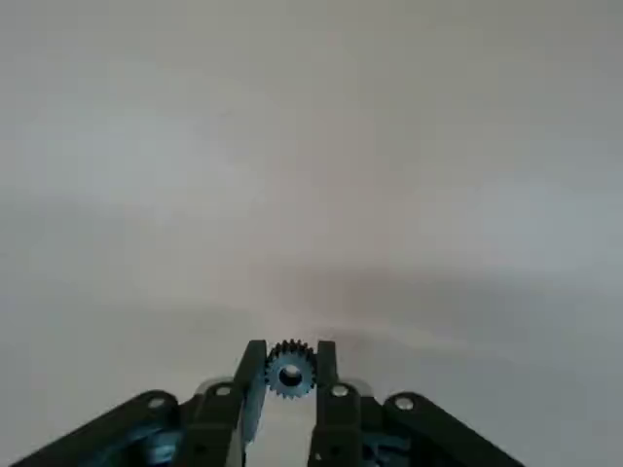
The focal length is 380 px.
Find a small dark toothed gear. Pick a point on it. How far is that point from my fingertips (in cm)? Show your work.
Where the fingertips would meet: pixel (293, 361), depth ≈ 15.6 cm
Small dark toothed gear: pixel (290, 362), depth ≈ 14.6 cm
Forward = object depth − fingertip depth = 14.6 − 15.6 = -1.0 cm
Right of the fingertips ≈ 0.0 cm
Down from the fingertips ≈ -0.3 cm
Distance = √(forward² + right² + down²) = √((-1.0)² + 0.0² + (-0.3)²) = 1.0 cm
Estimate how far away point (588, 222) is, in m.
0.24
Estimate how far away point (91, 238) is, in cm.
23.8
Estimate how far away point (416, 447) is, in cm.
9.4
